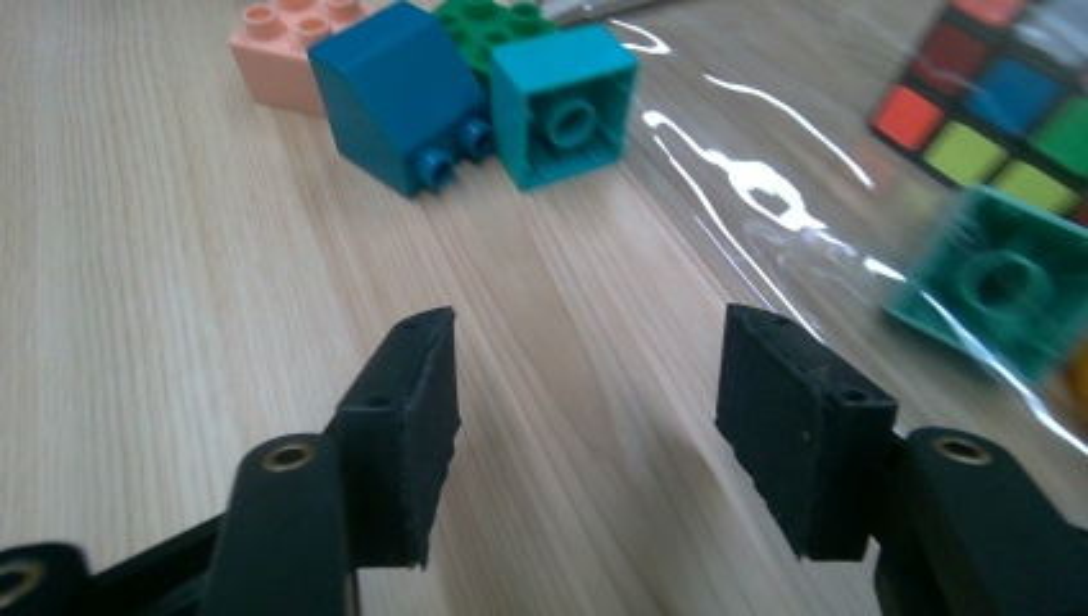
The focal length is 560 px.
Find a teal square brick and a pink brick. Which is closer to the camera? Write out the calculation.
Teal square brick: pixel (560, 73), depth ≈ 13.0 cm
Pink brick: pixel (273, 29), depth ≈ 15.2 cm
Depths: 13.0 < 15.2
Closer to the camera: teal square brick
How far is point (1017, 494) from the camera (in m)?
0.056
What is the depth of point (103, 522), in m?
0.101
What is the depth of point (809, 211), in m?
0.153
